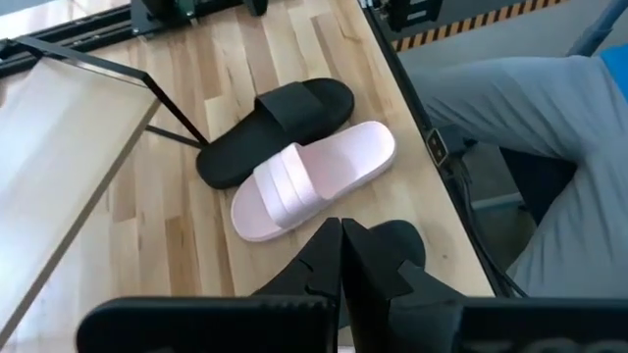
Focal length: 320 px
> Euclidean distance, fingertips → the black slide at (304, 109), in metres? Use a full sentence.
The Euclidean distance from the gripper fingertips to the black slide at (304, 109) is 0.363 meters.
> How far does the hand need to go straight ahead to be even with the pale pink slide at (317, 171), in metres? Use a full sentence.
Projected onto the approach axis, the distance from the fingertips to the pale pink slide at (317, 171) comes to 0.335 meters.
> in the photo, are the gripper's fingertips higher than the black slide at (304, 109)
No.
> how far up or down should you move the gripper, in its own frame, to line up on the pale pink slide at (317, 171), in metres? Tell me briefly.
You'd move 0.088 meters down.
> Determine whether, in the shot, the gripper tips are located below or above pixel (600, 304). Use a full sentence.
In the shot, the gripper tips are above pixel (600, 304).
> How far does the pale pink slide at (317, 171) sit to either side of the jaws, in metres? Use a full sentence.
The left/right gap between the gripper fingers and the pale pink slide at (317, 171) measures 0.010 meters left.
